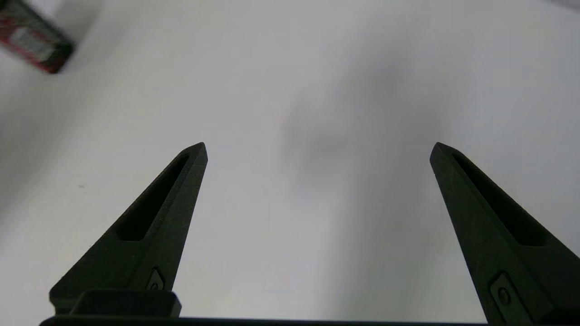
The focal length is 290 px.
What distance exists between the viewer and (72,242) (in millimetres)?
251

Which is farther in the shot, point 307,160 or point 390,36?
point 390,36

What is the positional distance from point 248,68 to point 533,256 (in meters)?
0.292

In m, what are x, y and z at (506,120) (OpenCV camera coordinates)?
(0.227, -0.046, 0.305)

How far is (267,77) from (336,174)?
127mm

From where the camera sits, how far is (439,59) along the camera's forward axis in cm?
32.6

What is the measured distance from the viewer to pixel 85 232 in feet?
0.835

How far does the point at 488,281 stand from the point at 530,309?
1.6cm

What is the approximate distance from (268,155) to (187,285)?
0.135 meters

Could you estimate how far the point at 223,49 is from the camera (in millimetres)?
321

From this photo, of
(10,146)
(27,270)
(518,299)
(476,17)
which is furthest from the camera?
(476,17)

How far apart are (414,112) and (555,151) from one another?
147 mm

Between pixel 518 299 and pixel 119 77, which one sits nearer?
pixel 518 299

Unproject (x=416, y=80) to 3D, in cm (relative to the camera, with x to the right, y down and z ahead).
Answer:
(13.7, -9.2, 31.7)

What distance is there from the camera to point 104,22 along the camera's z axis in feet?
1.072

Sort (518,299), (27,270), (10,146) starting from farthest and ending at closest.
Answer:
(10,146) > (27,270) > (518,299)

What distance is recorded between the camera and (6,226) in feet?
0.830

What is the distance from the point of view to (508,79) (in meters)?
0.321

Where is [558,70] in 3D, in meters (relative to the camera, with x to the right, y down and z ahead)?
(0.300, -0.106, 0.326)

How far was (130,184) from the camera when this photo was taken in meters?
0.270

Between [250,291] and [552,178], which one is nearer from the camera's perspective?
[250,291]

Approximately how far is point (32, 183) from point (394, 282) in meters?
0.337

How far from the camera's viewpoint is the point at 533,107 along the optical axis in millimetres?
311
